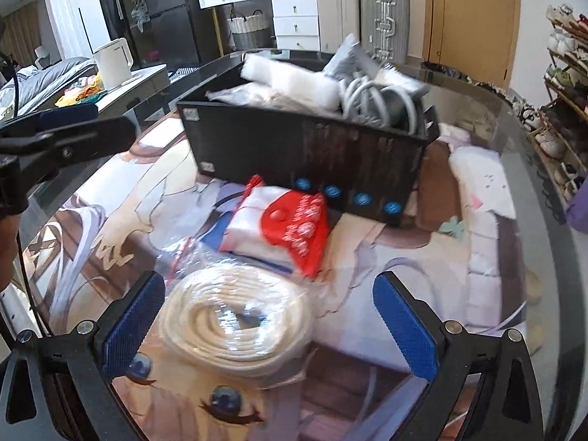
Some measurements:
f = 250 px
Check whether the width of the red-and-white packet at pixel <278, 225> is under 0.02 m. Answer yes or no. -> No.
If you measured from the camera, would the white kettle at pixel <113, 57> or the red-and-white packet at pixel <278, 225> be closer? -> The red-and-white packet.
Find the depth of the black box at pixel <366, 169>. -> 0.148 m.
